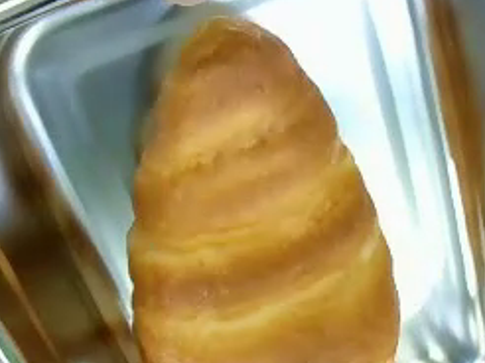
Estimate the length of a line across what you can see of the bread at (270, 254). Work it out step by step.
Actual size ≈ 6.0 cm
Edges: (129, 254), (389, 254)
Size in the image = 389 - 129 = 260 px
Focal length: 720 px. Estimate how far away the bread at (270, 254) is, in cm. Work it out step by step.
Depth = focal length · actual size / size in the image = 720 · 6.0 / 260 = 16.6 cm
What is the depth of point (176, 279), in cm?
15.4
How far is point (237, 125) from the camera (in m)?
0.149
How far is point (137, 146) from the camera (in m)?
0.179
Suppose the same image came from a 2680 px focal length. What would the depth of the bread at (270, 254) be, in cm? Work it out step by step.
Depth = focal length · actual size / size in the image = 2680 · 6.0 / 260 = 61.8 cm
